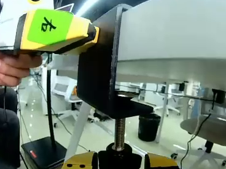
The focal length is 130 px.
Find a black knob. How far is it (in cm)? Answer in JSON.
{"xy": [119, 165], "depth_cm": 8.6}
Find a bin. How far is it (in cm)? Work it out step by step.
Location: (150, 127)
Edges: (138, 126), (158, 127)
Size in pixels = √((158 − 138)² + (127 − 126)²) = 20 px
Physical size ≈ 22.8 cm
Distance from the camera = focal length × physical size / size in pixels = 130 × 22.8 / 20 = 148.2 cm
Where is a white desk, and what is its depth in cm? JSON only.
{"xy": [217, 30], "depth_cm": 2.5}
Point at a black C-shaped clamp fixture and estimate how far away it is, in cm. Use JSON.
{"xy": [97, 78], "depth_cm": 6.8}
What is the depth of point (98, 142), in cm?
129.3
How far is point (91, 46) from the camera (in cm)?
7.2
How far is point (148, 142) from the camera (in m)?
1.367
